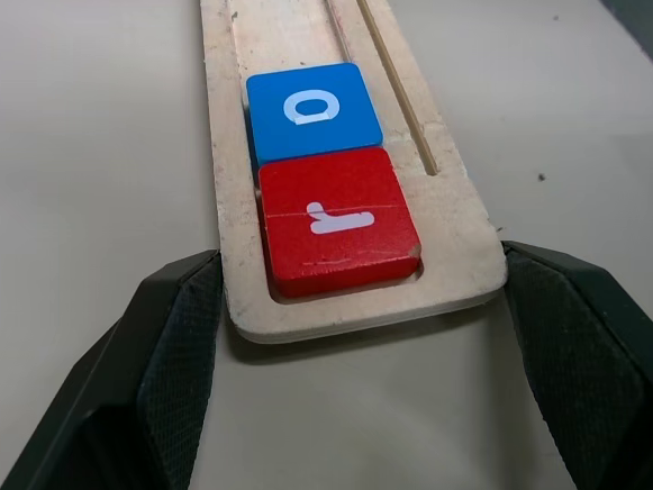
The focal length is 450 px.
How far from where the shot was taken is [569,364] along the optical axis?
7.2 cm

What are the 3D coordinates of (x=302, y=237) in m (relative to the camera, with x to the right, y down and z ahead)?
(-0.005, -0.001, 0.093)

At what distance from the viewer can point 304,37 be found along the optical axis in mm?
144

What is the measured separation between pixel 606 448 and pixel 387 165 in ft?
0.221

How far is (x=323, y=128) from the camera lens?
0.109 metres

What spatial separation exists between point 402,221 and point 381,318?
0.069 feet

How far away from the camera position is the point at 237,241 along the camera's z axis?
0.325ft

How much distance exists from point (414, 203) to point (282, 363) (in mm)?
48

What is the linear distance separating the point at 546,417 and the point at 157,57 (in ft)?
0.512

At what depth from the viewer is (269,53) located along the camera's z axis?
140 mm

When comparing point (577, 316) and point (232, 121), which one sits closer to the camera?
point (577, 316)

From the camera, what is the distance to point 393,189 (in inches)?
3.89

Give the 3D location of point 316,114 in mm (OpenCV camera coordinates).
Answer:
(-2, -33, 112)

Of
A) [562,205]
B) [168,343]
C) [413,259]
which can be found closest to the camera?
[168,343]

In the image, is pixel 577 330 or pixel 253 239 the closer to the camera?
pixel 577 330

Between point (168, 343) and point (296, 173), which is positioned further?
point (296, 173)

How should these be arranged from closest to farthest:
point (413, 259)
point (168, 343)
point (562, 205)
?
point (168, 343) → point (413, 259) → point (562, 205)

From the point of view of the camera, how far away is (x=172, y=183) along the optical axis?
0.122 m

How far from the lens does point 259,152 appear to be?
10.5 centimetres

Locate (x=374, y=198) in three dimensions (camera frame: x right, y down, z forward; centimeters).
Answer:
(1.1, -1.0, 9.8)

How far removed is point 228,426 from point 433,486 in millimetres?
42

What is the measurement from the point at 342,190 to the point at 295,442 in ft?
0.177

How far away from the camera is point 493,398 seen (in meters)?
0.093
